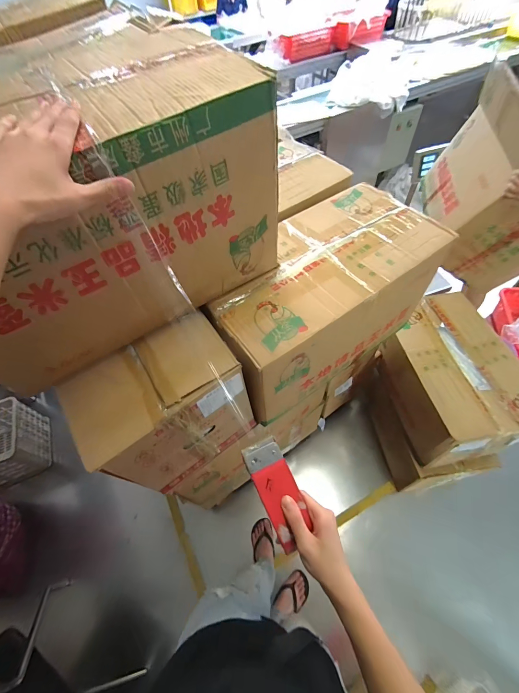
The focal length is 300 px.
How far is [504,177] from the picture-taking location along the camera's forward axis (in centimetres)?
112.9

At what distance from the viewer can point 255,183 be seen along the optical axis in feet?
1.706

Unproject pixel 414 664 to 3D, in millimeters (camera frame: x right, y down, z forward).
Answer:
(691, 1426, 1250)

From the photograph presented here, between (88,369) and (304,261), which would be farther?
(304,261)

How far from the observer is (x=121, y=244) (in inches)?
17.39

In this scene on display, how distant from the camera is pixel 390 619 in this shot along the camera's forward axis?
136.3 cm

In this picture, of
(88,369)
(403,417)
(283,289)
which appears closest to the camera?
(88,369)

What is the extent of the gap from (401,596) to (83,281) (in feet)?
6.043

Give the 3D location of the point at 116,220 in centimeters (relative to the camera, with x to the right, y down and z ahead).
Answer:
(-19.8, -17.1, 42.0)

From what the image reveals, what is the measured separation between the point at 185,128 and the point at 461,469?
1.505 m

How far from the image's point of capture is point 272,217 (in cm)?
60.4

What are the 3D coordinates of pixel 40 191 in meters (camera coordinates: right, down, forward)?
(-0.228, -0.159, 0.319)

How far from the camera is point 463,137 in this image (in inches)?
57.41

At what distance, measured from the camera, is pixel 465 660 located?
1.141 meters

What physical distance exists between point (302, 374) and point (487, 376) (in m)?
0.862

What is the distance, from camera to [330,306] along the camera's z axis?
626 millimetres

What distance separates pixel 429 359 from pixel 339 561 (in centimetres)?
97.6

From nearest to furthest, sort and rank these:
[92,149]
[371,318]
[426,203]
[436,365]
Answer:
[92,149]
[371,318]
[436,365]
[426,203]

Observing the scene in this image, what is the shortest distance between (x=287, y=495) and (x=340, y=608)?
0.496ft

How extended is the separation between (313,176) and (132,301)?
2.451ft

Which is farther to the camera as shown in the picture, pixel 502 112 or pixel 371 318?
pixel 502 112

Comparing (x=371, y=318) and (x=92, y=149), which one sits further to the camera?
(x=371, y=318)

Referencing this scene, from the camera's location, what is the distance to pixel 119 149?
38.1 cm
